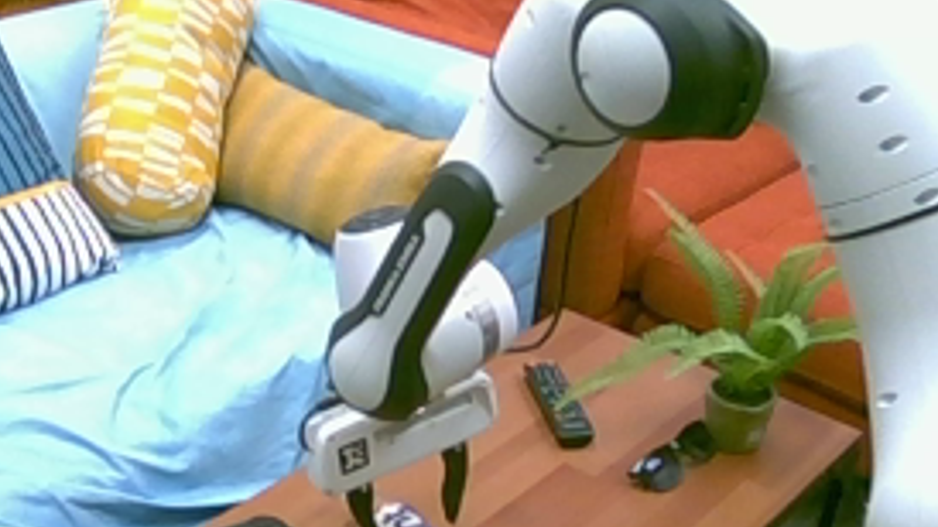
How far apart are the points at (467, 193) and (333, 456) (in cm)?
35.9
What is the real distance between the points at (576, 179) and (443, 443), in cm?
39.9
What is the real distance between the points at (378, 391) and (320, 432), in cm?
17.0
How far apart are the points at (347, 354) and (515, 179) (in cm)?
21.3
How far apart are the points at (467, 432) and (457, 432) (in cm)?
1.2
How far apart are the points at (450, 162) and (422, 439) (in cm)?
37.2
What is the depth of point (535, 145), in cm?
95.0
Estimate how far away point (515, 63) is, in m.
0.938
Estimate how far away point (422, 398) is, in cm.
110.3
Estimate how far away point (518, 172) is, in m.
0.964
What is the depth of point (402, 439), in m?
1.295
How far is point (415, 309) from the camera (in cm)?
104.4
